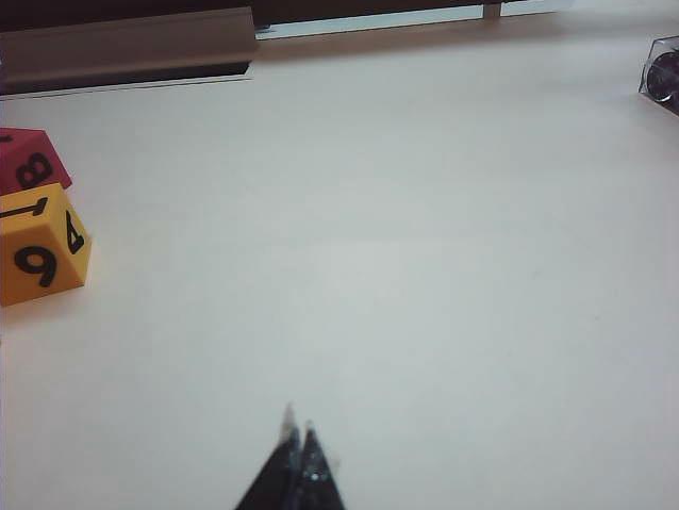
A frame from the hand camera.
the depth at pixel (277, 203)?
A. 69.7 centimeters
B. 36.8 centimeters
B
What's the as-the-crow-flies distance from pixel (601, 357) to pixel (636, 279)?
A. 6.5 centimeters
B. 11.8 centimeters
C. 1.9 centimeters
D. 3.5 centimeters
A
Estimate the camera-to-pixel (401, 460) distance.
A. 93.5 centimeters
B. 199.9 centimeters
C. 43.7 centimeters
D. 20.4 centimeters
D
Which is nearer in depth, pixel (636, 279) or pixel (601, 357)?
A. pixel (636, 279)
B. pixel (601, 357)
B
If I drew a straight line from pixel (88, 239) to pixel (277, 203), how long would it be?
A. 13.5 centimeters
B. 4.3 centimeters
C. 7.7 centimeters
A
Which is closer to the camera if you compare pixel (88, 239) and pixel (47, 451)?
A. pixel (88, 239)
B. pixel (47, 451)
B
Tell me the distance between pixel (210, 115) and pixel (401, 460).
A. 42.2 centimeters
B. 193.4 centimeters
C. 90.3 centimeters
A
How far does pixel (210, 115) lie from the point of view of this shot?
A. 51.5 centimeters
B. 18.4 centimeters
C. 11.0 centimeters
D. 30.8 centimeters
A
